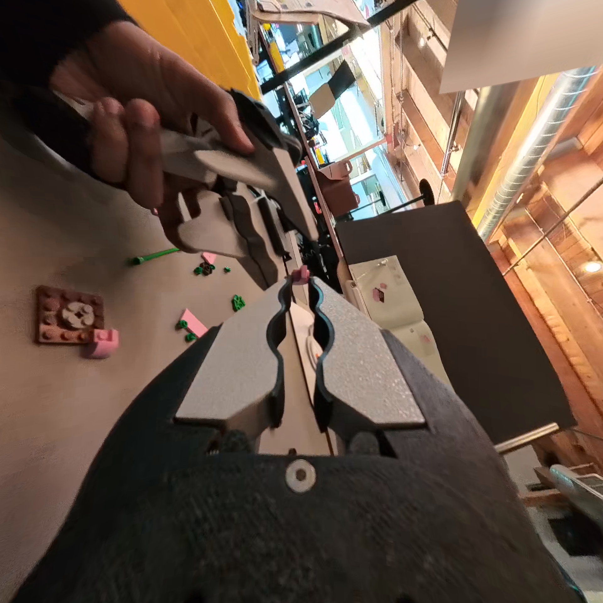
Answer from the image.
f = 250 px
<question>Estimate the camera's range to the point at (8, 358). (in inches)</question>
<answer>The point at (8, 358) sits about 4.8in away.</answer>
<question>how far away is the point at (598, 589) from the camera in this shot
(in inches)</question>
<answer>Roughly 162.2in.</answer>
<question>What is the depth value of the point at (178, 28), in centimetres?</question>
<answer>Roughly 33.6cm from the viewpoint.</answer>
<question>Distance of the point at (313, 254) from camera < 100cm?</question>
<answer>no</answer>
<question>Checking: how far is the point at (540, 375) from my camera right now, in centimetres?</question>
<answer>I'd estimate 44.2cm.</answer>
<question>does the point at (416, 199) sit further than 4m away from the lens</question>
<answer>no</answer>
